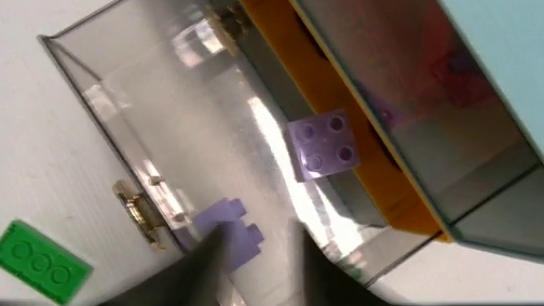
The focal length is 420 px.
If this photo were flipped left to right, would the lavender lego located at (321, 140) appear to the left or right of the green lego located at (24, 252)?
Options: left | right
left
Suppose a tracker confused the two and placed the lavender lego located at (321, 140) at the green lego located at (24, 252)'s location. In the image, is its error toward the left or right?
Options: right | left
left
